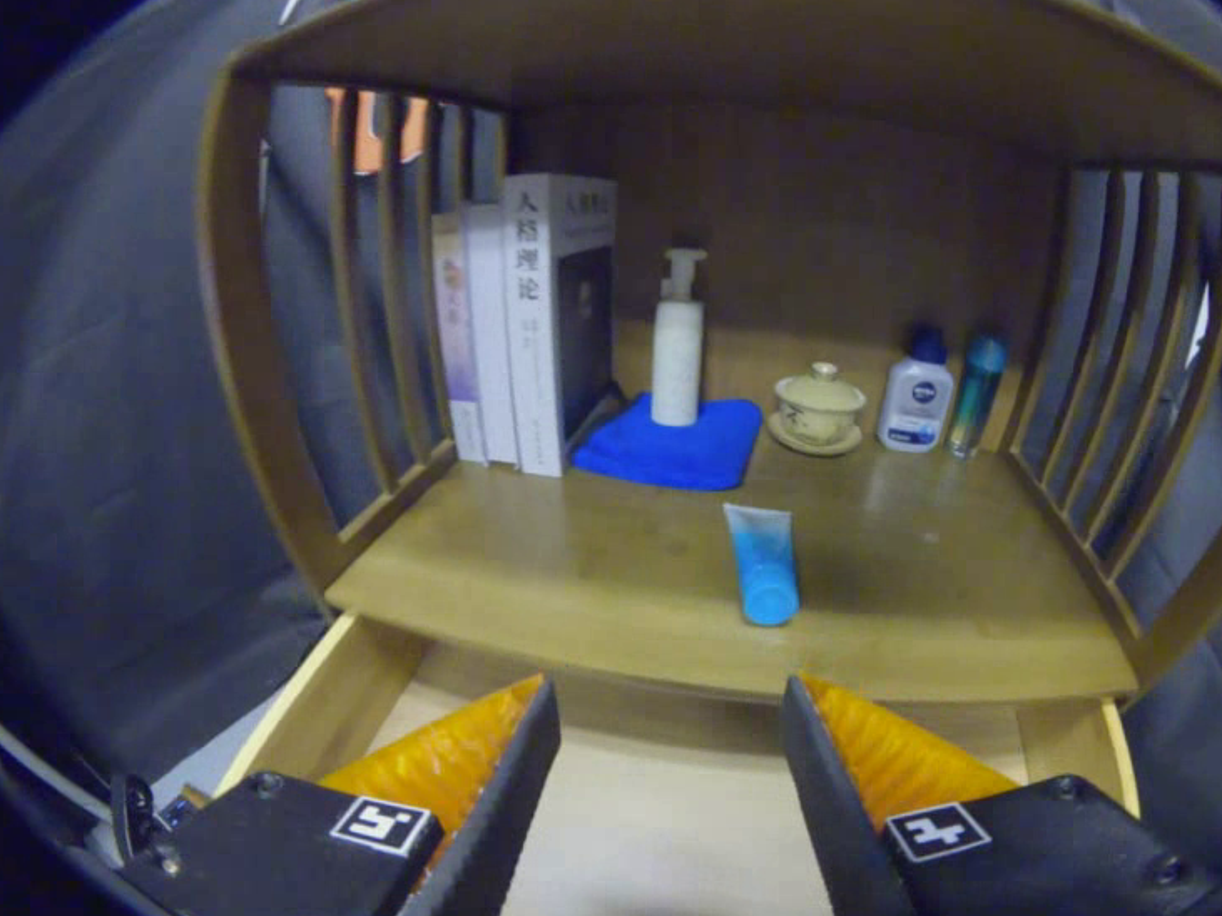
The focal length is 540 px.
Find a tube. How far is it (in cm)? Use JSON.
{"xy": [758, 522], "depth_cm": 37.1}
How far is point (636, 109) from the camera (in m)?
0.379
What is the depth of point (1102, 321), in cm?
31.5
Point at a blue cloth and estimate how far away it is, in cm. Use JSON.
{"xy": [691, 460], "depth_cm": 43.2}
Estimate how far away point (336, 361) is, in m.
0.879
